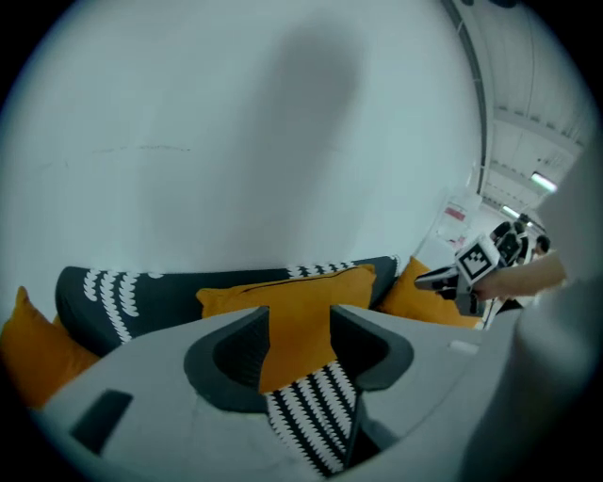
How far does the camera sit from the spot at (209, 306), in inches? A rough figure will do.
9 inches
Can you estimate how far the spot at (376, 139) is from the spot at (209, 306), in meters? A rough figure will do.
0.60 meters
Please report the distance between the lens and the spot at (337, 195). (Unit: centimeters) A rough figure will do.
40 centimeters
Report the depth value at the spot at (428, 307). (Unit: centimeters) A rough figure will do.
54 centimeters
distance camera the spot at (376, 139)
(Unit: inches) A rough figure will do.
14 inches
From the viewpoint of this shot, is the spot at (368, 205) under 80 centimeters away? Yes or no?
yes
